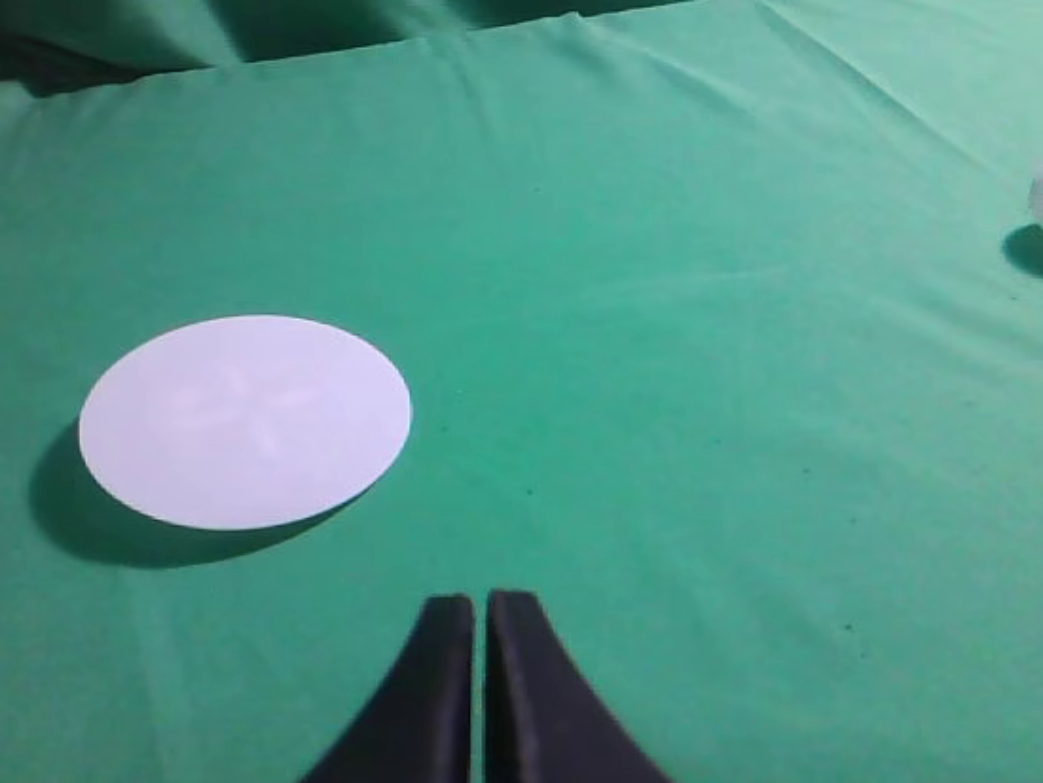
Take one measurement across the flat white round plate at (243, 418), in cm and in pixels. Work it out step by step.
Physical size: about 11.8 cm
Edges: (78, 422), (410, 422)
Apparent size = 410 - 78 = 332 px
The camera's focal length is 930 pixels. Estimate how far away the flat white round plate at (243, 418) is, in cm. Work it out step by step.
Distance = focal length * physical size / apparent size = 930 * 11.8 / 332 = 33.1 cm
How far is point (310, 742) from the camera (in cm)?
24.9
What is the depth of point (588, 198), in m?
0.468
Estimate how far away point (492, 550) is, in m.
0.295
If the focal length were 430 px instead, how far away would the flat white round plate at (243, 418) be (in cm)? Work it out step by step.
Distance = focal length * physical size / apparent size = 430 * 11.8 / 332 = 15.3 cm
